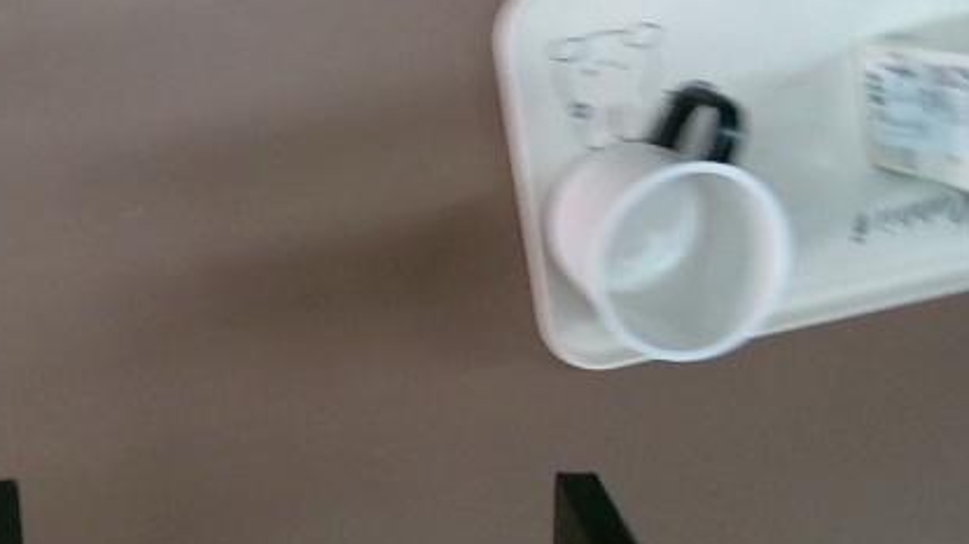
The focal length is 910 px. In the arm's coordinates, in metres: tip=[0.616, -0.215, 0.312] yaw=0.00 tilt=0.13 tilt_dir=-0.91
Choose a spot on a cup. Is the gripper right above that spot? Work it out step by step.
Cup: pixel (678, 243)
Where the gripper would land: (281, 158)
Gap right in the picture ≈ 0.218 m
Gap up in the picture ≈ -0.056 m
Picture right, in the arm's axes = (cos(yaw), sin(yaw)) = (cos(0.00), sin(0.00)) = (1.000, 0.000)
Picture up, in the arm's axes = (-sin(yaw), cos(yaw)) = (0.000, 1.000)
Move = gap right × picture right + gap up × picture up = 0.218 × (1.000, 0.000) + (-0.056) × (0.000, 1.000) = (0.218, -0.056) m
Goal = tip + move = (0.616, -0.215) + (0.218, -0.056) = (0.834, -0.271) m
Length of the move = √(0.218² + (-0.056)²) = 0.225 m
Lined up (within 0.02 m)? 0.225 ≥ 0.02, so no
